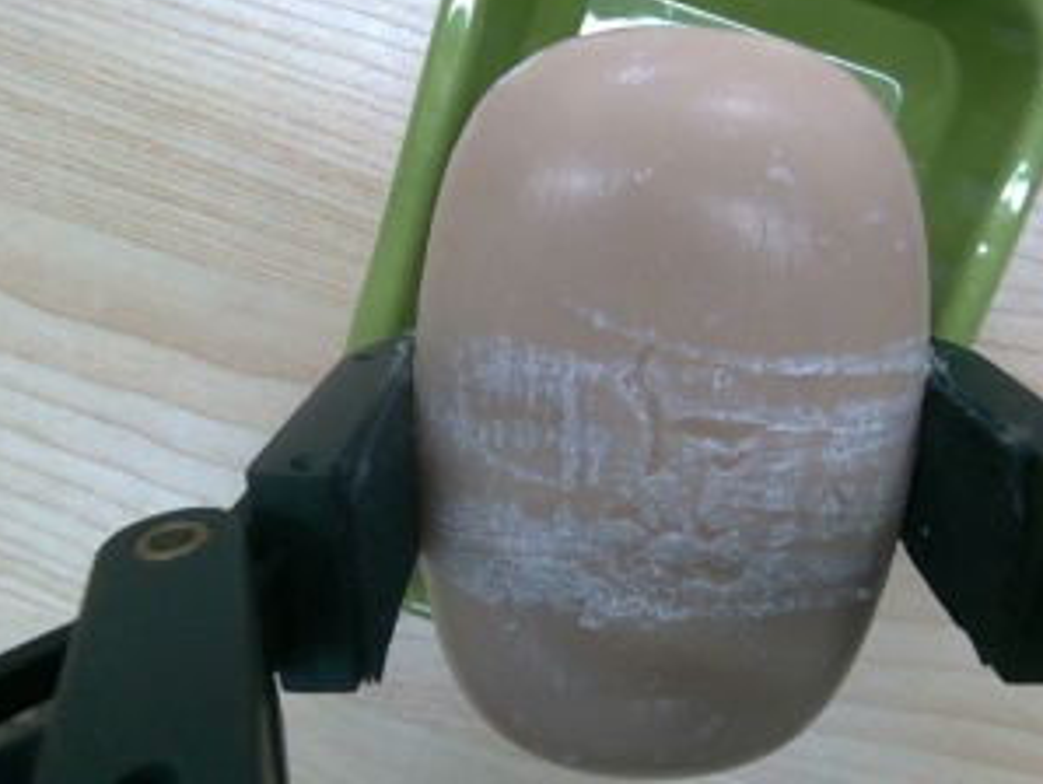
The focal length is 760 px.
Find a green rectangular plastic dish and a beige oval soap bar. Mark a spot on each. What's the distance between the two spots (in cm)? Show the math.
Green rectangular plastic dish: pixel (943, 19), depth ≈ 12.1 cm
Beige oval soap bar: pixel (670, 327), depth ≈ 7.0 cm
Offset in the image plane ≈ 7.0 cm
Depth offset = 12.1 - 7.0 = 5.1 cm
Straight-line distance = √(offset in the image plane² + depth offset²) = √(7.0² + 5.1²) = 8.7 cm
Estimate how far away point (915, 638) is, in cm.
16.2
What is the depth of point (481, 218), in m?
0.074
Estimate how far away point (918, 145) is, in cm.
13.0
